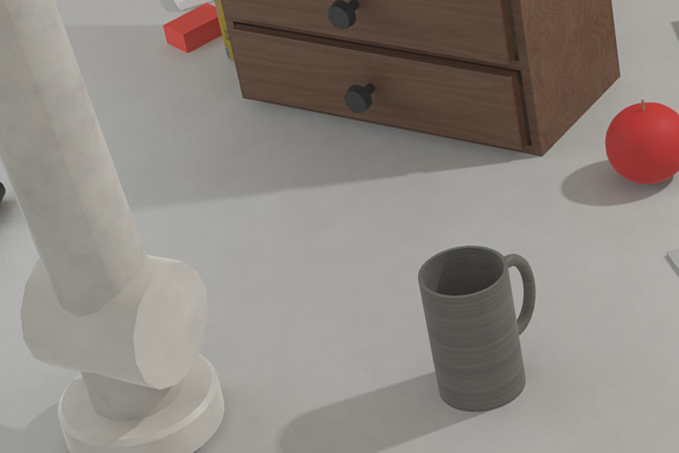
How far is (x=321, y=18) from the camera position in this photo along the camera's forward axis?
208.1 cm

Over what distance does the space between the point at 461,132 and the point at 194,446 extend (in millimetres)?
469

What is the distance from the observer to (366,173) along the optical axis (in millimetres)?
2062

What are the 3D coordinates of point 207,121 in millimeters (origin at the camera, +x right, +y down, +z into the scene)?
(-132, -105, 2197)

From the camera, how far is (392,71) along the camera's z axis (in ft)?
6.78

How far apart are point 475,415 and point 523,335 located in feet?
0.35

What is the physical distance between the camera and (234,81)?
2258 millimetres

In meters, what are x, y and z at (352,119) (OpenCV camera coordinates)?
(0.013, -0.105, 2.150)

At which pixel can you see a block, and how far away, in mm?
(193, 28), 2322 mm

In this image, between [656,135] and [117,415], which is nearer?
[117,415]

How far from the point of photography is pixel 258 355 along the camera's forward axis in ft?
6.06

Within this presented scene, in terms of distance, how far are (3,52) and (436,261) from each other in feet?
1.29

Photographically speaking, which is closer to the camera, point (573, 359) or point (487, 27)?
point (573, 359)

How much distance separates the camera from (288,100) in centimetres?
216.9

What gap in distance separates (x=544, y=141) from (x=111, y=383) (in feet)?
1.70

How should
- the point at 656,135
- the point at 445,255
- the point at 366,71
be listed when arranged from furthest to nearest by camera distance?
the point at 366,71, the point at 656,135, the point at 445,255

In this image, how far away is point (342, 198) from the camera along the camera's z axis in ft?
6.67

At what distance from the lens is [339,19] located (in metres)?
2.03
